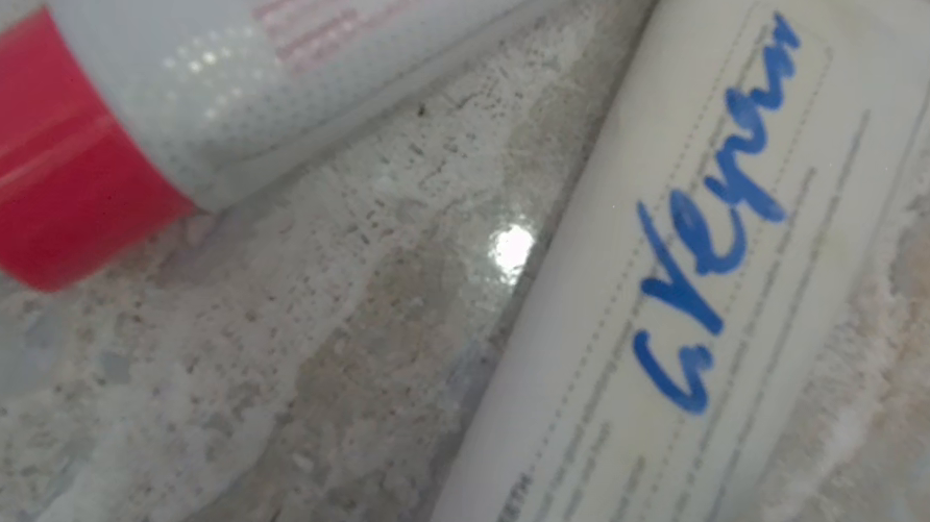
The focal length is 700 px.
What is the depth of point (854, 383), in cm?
11.0
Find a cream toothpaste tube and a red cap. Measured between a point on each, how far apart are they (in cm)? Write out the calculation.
Cream toothpaste tube: pixel (654, 330), depth ~ 9.7 cm
Red cap: pixel (44, 151), depth ~ 7.8 cm
Offset across the image ~ 7.5 cm
Depth offset = 9.7 - 7.8 = 1.9 cm
Straight-line distance = sqrt(offset across the image**2 + depth offset**2) = sqrt(7.5**2 + 1.9**2) = 7.7 cm
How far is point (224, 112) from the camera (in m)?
0.084
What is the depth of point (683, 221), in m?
0.100
